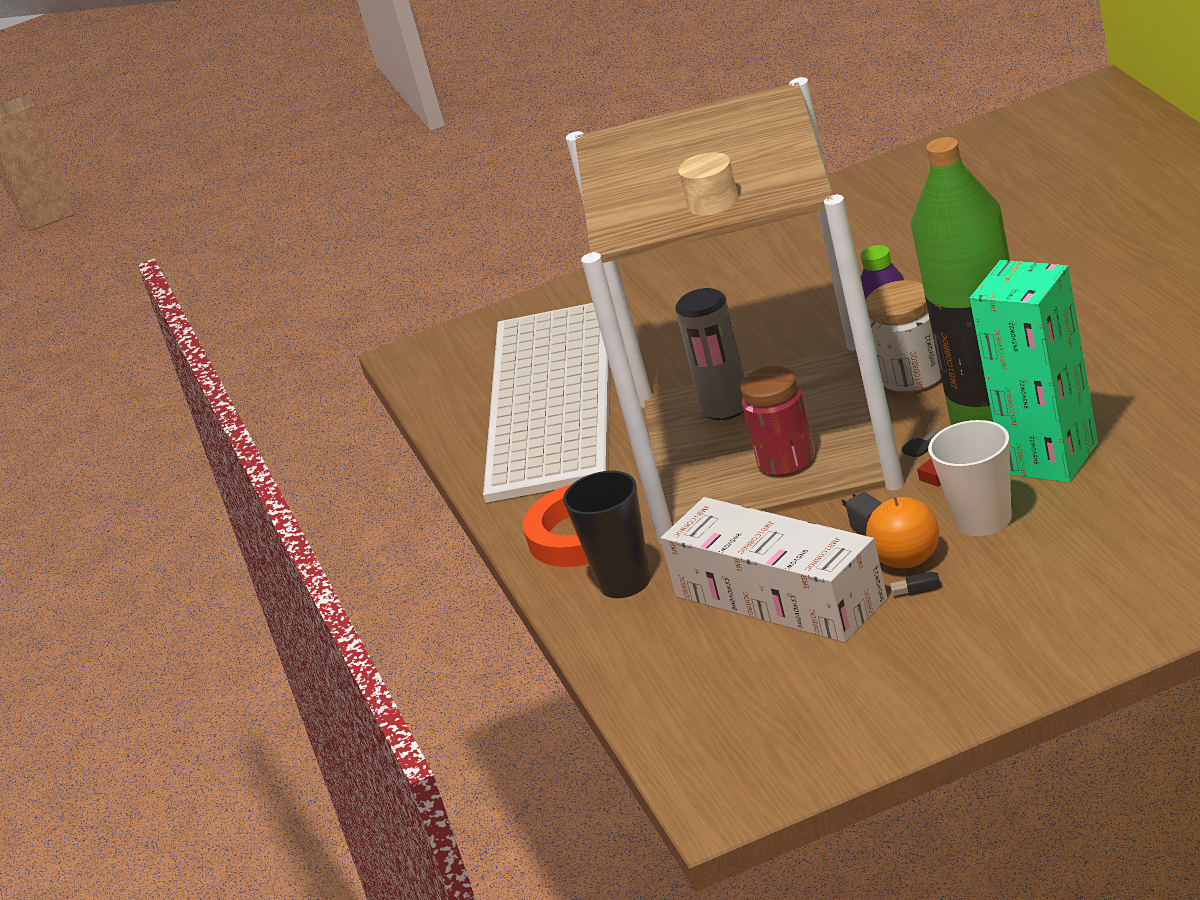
Guess how far the cylinder near column 708, row 183 is from the lens. Use m. Leave out the unit.
Answer:
2.72
Along the viewing direction, how far away is the key near column 918, row 445? Use m. Leave out the unit.
Answer:
2.92
Less than 7 metres from the camera: is that where the point at column 625, row 242 is? Reply YES or NO.
Answer:
YES
Not the pixel distance, the real one: how far is the box near column 775, row 568 from the cylinder near column 708, row 183? Use m. Leave out the unit.
Answer:
0.36
Next, the distance between the cup near column 610, row 531 and the key near column 918, row 445. Use m. Leave out the unit.
Answer:
0.35
Based on this photo, what's the distance between the point at column 595, row 857 and the point at column 625, row 242? Use m. Leave out the unit.
Answer:
1.43
